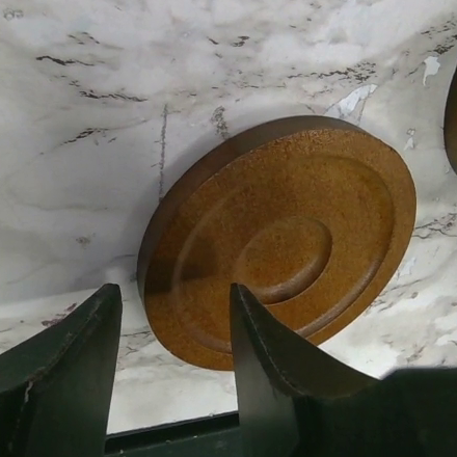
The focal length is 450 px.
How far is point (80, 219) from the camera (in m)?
0.139
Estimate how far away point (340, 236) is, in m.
0.168
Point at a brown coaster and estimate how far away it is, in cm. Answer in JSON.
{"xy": [285, 215], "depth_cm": 15.4}
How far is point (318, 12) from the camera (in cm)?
12.7
